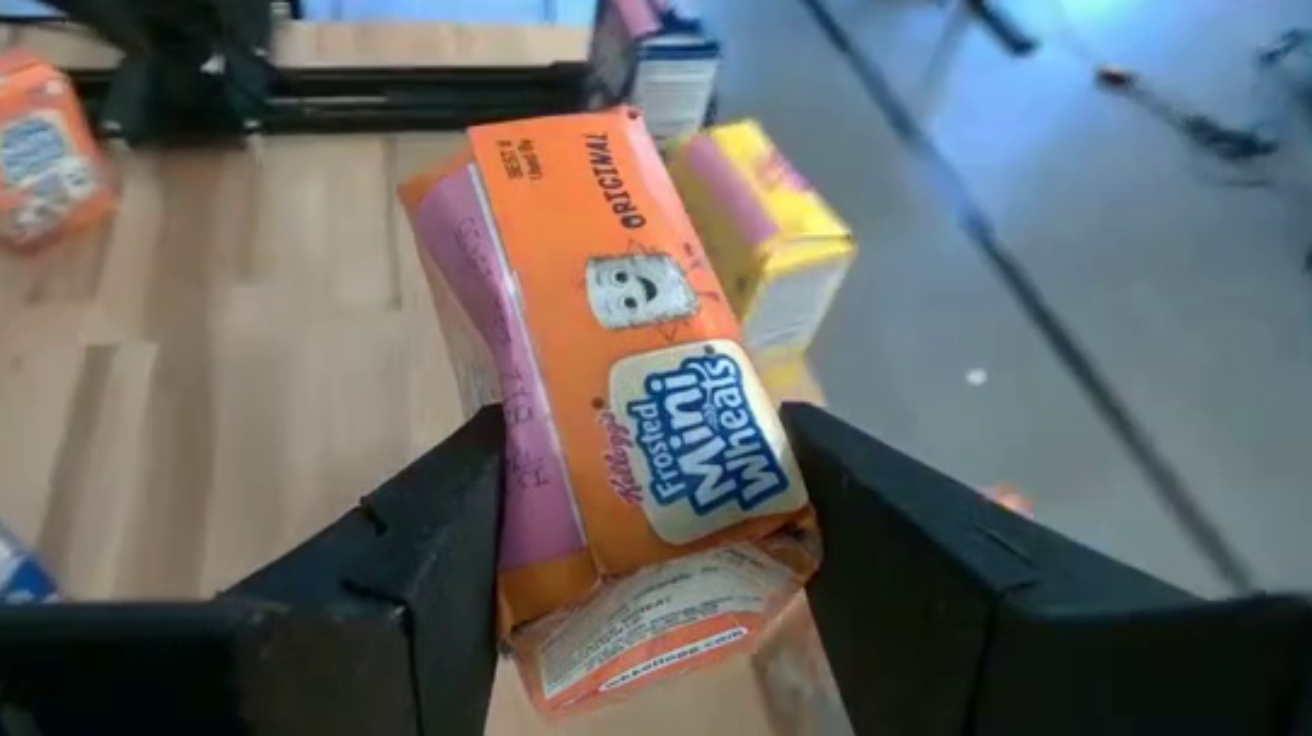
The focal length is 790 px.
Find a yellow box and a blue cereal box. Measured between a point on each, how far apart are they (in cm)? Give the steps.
Yellow box: at (775, 238), depth: about 26.7 cm
Blue cereal box: at (652, 42), depth: about 34.4 cm
Offset in the image plane: about 9.9 cm
Depth offset = 34.4 - 26.7 = 7.7 cm
Straight-line distance = sqrt(offset in the image plane^2 + depth offset^2) = sqrt(9.9^2 + 7.7^2) = 12.5 cm
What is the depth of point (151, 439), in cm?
47.9
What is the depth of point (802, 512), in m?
0.091
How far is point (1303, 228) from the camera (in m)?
2.295
